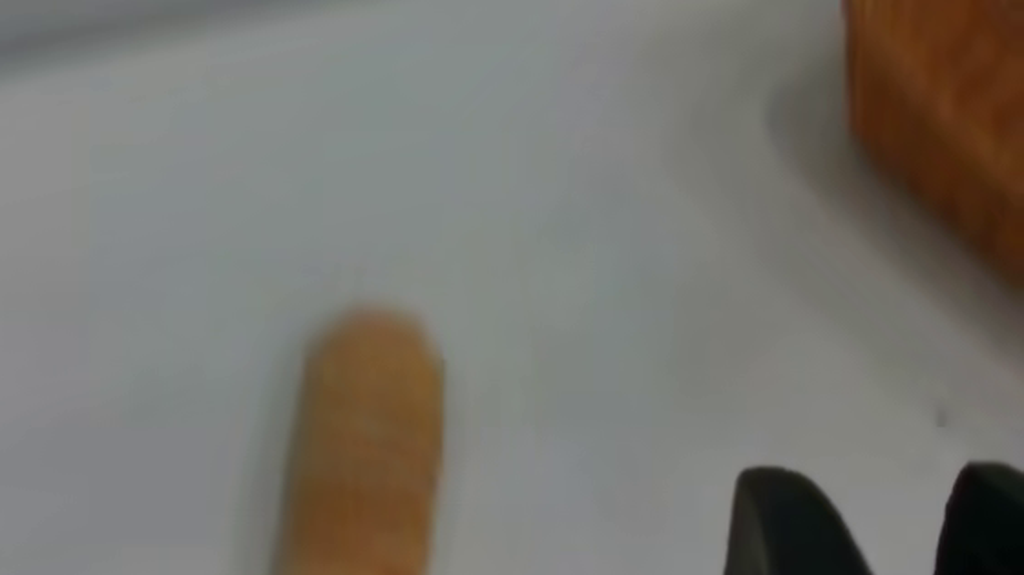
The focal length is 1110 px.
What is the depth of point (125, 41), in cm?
62.3
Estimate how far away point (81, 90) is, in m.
0.593
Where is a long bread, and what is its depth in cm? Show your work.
Pixel: (358, 482)
Opposite edges: (284, 481), (433, 502)
Apparent size = √((433 − 284)² + (502 − 481)²) = 150 px
Real size ≈ 6.0 cm
Distance from the camera = focal length × real size ÷ apparent size = 1110 × 6.0 ÷ 150 = 44.4 cm
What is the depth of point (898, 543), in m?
0.487
